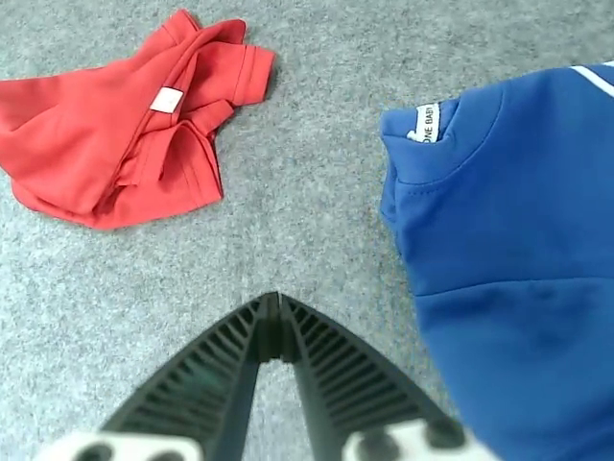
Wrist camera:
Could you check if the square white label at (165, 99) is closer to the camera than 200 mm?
No.
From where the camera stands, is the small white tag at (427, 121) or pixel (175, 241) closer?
small white tag at (427, 121)
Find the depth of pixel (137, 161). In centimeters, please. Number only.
25.5
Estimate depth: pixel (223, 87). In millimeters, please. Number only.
266
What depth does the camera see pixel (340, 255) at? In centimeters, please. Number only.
23.8
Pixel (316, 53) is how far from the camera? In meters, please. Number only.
0.276
